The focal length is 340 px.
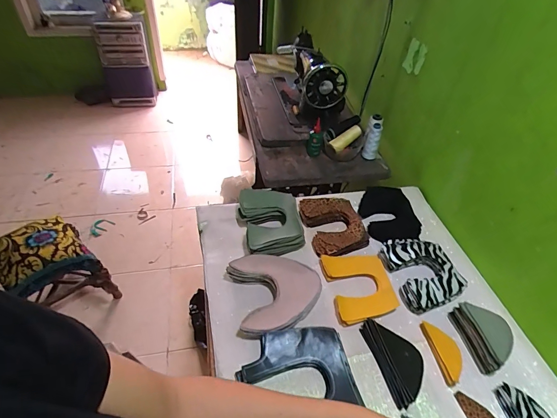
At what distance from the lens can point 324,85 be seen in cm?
107.6

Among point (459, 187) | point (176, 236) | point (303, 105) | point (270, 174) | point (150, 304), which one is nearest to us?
point (459, 187)

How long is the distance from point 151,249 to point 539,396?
159.0 cm

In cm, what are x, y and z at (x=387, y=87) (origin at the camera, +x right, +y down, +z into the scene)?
(35.4, -39.6, 111.8)

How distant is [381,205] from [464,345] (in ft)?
1.233

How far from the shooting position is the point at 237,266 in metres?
0.698

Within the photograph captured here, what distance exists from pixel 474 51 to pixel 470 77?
0.053 meters

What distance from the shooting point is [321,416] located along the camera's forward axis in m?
0.338

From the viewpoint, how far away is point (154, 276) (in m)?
1.635

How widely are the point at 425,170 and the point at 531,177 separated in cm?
34.2

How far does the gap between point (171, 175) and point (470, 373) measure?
78.33 inches

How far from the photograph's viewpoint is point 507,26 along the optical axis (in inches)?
26.83

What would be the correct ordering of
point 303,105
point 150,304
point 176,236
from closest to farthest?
point 303,105 < point 150,304 < point 176,236

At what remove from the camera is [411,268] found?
788 millimetres

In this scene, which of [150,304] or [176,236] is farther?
[176,236]

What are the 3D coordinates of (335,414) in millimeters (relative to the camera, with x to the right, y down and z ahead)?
(56, 203, 338)

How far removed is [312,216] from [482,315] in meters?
0.405

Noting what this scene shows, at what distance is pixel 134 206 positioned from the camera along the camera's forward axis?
6.466ft

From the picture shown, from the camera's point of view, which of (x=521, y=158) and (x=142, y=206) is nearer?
(x=521, y=158)

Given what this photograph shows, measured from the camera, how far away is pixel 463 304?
0.650 metres

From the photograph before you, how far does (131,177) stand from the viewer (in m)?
2.172

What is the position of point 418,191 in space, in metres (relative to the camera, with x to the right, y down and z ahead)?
(0.398, -0.049, 0.976)

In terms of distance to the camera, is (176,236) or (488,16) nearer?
(488,16)
